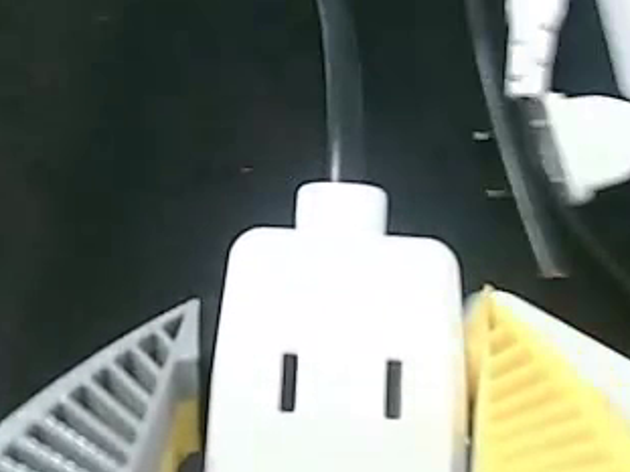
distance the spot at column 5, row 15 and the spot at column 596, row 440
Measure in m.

Close to 0.153 m.

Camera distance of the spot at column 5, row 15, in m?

0.196 m or so.

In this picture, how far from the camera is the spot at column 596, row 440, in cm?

10.2 cm or so.

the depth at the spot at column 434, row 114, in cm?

It's about 19.6 cm away.

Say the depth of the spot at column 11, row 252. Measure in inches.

7.5 in, roughly.

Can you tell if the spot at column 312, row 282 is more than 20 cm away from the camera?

No

